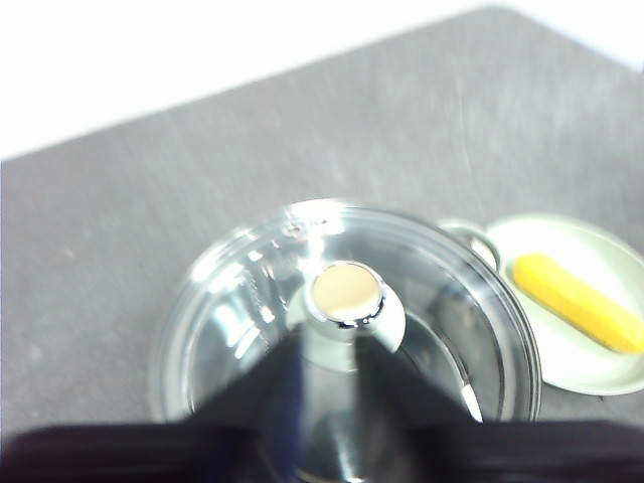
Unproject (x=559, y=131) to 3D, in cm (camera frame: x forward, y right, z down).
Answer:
(65.3, 32.7, -15.8)

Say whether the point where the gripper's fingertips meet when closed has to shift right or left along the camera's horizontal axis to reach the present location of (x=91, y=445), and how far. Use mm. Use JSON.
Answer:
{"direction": "left", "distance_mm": 28}

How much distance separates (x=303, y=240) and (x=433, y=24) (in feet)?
2.240

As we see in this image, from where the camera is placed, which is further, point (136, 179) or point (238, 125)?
point (238, 125)

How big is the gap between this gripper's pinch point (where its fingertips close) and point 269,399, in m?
0.048

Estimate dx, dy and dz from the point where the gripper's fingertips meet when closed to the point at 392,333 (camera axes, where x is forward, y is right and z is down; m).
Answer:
(0.130, 0.037, 0.026)

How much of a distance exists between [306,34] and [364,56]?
107 mm

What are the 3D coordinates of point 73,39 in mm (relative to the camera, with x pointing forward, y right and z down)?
(591, -329, -261)

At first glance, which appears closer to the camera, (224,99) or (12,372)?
(12,372)

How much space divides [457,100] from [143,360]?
1.871ft

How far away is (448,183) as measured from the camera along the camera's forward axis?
0.591 metres

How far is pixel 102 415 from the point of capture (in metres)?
0.406

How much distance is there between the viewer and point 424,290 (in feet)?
1.215

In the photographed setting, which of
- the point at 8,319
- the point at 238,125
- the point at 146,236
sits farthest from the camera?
the point at 238,125

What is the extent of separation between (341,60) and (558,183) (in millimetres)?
415

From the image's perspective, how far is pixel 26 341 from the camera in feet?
1.495

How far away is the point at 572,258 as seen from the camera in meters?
0.500

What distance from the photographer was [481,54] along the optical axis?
792 millimetres

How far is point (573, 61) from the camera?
0.771 meters

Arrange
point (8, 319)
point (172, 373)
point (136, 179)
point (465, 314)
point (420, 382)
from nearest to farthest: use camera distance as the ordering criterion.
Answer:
point (420, 382)
point (172, 373)
point (465, 314)
point (8, 319)
point (136, 179)

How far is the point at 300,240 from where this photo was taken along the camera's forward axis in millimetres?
363

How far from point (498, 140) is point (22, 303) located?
61.9 centimetres

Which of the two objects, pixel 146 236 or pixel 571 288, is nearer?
pixel 571 288

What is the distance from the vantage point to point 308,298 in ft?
0.834

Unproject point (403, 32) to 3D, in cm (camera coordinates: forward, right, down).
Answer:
(84.8, 13.6, -38.8)

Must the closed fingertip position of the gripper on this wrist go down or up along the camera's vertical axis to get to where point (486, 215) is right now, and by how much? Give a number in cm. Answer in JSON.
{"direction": "up", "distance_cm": 5.9}

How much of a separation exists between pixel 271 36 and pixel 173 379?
606 mm
